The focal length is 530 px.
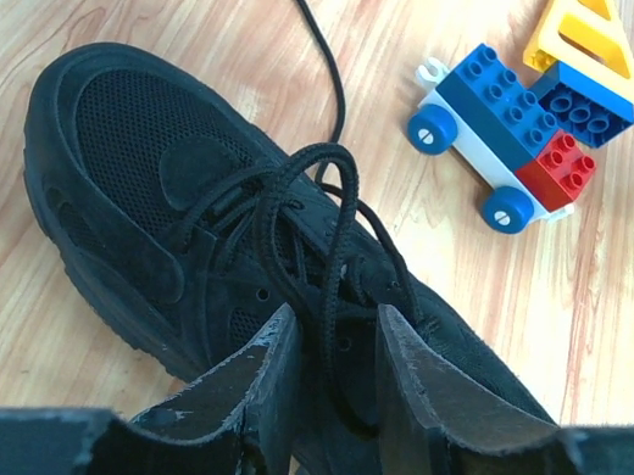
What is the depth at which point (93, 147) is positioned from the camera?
18.2cm

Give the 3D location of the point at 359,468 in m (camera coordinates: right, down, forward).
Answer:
(0.013, 0.069, 0.155)

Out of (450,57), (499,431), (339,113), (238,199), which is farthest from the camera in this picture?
(450,57)

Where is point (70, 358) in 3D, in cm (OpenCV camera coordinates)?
(-9.9, 4.9, 21.5)

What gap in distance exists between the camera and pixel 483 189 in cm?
31.5

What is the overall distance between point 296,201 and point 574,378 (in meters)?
0.216

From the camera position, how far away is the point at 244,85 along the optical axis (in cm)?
28.1

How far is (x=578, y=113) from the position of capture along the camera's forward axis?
13.45 inches

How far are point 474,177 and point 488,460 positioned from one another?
0.951 ft

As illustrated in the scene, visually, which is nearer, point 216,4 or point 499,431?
point 499,431

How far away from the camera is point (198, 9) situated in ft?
0.937

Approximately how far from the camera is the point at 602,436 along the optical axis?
1.30 inches

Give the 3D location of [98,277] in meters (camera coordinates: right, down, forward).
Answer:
(-0.078, 0.014, 0.193)

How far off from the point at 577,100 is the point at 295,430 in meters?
0.289

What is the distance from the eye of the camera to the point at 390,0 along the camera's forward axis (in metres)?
0.336

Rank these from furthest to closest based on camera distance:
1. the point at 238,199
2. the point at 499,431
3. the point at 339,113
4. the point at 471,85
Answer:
1. the point at 339,113
2. the point at 471,85
3. the point at 238,199
4. the point at 499,431

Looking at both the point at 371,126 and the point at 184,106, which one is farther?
the point at 371,126

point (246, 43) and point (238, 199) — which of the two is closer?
point (238, 199)

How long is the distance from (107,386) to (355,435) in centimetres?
11.6

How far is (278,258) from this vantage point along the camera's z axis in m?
0.164

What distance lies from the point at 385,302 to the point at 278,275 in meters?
0.034

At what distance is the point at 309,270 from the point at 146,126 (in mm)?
76

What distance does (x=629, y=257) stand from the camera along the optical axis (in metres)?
0.342
